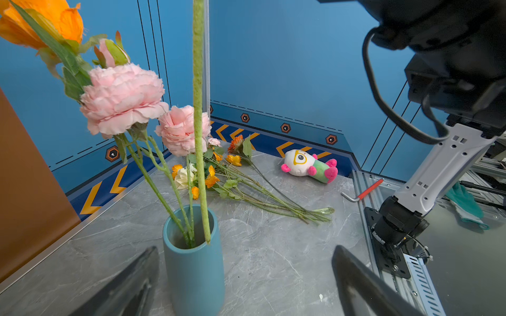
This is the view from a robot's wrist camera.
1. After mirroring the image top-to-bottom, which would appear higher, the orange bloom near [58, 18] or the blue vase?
the blue vase
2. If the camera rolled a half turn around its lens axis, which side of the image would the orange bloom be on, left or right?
right
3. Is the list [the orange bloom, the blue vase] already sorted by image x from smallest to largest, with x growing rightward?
yes
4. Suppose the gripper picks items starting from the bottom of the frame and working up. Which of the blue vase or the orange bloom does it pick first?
the blue vase
